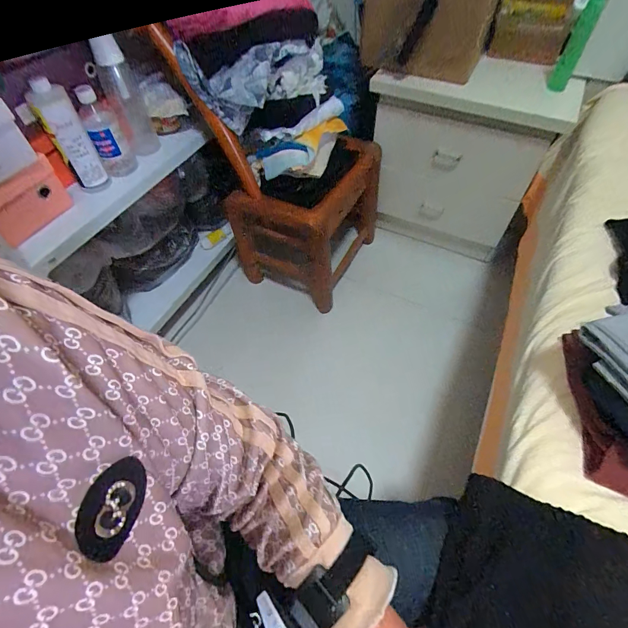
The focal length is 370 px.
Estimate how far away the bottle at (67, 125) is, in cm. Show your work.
Edge pixels: (35, 77), (100, 187)
Real size ≈ 23.1 cm
Size in pixels = √((100 − 35)² + (187 − 77)²) = 128 px
Distance = focal length × real size / size in pixels = 370 × 23.1 / 128 = 66.8 cm
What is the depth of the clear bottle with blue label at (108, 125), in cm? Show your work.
Edge pixels: (81, 84), (126, 175)
Real size ≈ 19.6 cm
Size in pixels = √((126 − 81)² + (175 − 84)²) = 102 px
Distance = focal length × real size / size in pixels = 370 × 19.6 / 102 = 71.1 cm
